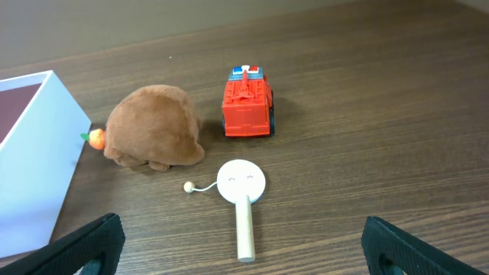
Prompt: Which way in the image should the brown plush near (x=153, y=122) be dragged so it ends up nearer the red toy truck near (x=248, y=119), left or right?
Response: right

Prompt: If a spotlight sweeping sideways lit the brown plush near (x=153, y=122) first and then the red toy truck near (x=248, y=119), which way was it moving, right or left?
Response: right

